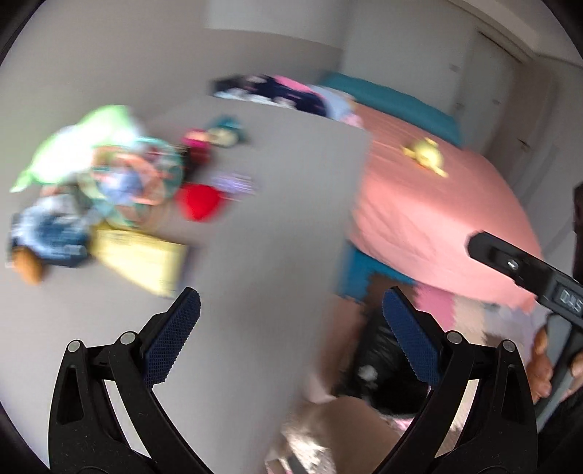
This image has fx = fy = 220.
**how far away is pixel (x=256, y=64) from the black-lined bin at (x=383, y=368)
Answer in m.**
1.288

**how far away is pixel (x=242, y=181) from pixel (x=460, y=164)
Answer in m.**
1.655

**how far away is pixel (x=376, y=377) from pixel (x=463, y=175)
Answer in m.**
1.276

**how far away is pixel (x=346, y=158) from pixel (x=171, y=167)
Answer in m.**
0.267

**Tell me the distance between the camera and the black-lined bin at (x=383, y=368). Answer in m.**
0.710

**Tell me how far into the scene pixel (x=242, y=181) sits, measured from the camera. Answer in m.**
0.275

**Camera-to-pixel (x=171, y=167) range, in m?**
0.212

